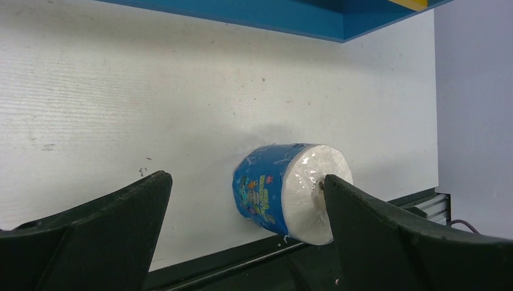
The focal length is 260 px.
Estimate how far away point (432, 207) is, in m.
0.676
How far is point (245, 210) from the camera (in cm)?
32.6
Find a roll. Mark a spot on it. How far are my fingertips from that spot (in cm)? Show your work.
Where the fingertips would meet: at (245, 178), depth ≈ 14.9 cm
Roll: at (280, 174), depth ≈ 26.6 cm
Forward = object depth - fingertip depth = 26.6 - 14.9 = 11.7 cm
Right of the fingertips ≈ 3.1 cm
Down from the fingertips ≈ 0.9 cm
Distance = √(forward² + right² + down²) = √(11.7² + 3.1² + 0.9²) = 12.1 cm
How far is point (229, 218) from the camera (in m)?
0.337
